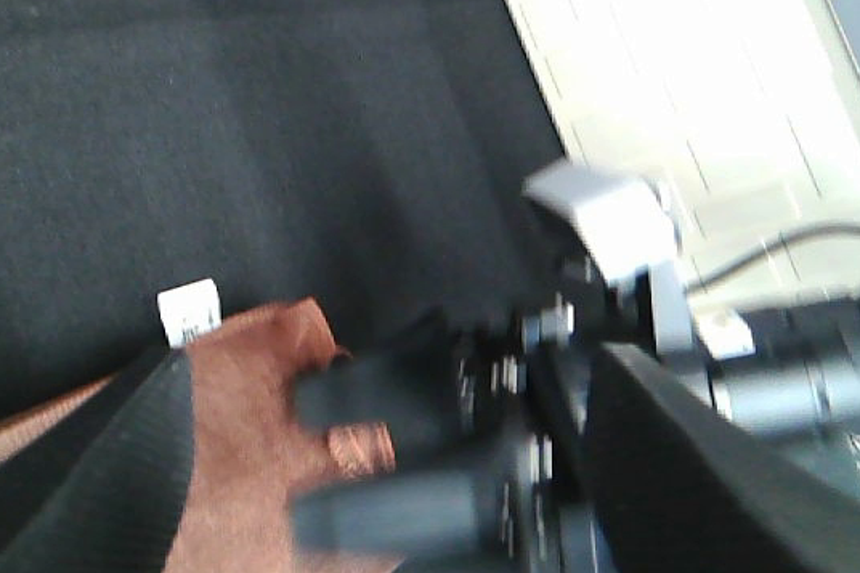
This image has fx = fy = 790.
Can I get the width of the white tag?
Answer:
2.7 centimetres
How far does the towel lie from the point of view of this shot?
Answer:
33.3 centimetres
